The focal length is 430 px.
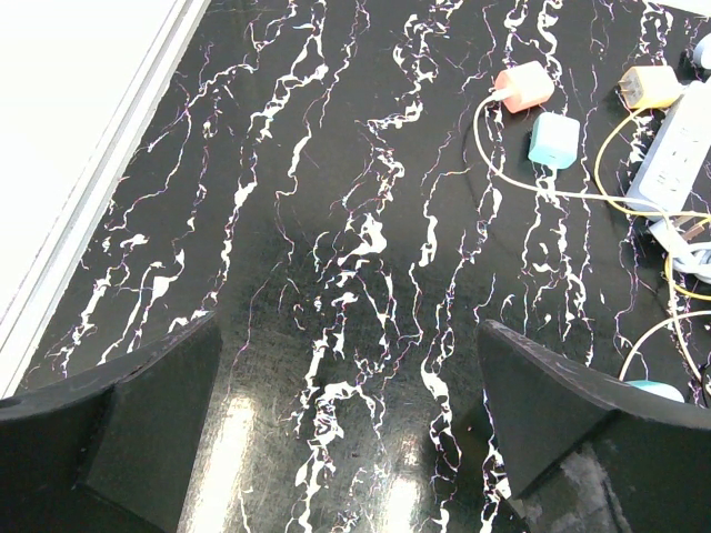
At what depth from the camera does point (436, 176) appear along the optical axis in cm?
42.5

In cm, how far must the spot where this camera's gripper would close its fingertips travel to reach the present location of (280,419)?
22.2

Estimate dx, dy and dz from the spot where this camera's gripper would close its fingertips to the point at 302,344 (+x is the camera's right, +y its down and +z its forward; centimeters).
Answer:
(-4.3, 4.2, 21.1)

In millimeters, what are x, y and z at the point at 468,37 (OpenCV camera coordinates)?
(126, -266, 489)

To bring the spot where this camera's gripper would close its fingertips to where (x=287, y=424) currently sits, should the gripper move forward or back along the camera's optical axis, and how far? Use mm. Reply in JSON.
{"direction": "forward", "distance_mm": 190}

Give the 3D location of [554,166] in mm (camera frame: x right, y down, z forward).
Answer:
(201, -106, 438)

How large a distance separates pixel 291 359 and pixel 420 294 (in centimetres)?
12.4

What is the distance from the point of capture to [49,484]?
0.205ft

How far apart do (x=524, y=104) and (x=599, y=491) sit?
0.441 meters

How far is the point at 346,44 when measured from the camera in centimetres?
46.9

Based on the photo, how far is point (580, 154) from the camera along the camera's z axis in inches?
17.70

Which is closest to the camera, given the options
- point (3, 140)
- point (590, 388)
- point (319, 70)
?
point (590, 388)

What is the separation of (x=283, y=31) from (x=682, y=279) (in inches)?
18.85

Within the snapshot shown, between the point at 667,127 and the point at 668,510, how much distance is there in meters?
0.502

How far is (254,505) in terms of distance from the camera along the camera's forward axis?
0.319 meters

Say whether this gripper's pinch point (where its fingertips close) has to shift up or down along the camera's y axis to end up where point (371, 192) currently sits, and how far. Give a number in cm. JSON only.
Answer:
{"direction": "up", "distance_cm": 9.3}

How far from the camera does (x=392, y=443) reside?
0.342 m

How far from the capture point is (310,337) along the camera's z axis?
363 mm

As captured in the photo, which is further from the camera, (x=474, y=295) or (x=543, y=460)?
(x=474, y=295)

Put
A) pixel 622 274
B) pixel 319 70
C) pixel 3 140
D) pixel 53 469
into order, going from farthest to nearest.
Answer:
1. pixel 319 70
2. pixel 622 274
3. pixel 3 140
4. pixel 53 469

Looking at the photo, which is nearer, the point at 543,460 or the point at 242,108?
the point at 543,460

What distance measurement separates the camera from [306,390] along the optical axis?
1.145ft

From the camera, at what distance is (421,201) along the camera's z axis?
0.414 meters

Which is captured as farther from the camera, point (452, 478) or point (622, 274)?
point (622, 274)

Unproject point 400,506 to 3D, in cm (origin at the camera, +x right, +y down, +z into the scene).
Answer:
(3.3, 18.0, 32.8)

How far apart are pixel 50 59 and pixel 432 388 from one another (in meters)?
0.420

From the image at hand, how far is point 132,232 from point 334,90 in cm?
24.2
